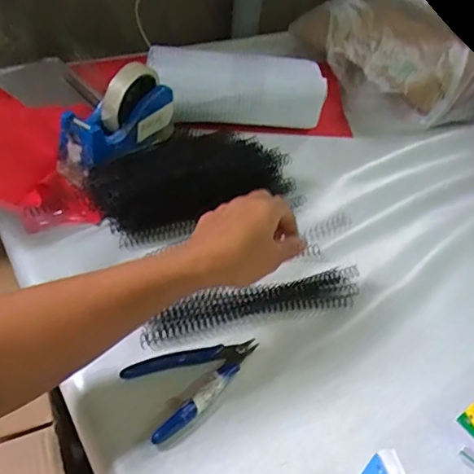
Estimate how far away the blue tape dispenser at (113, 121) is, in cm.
58.7
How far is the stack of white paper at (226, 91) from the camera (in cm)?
72.7
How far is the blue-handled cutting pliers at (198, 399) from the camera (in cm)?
42.0
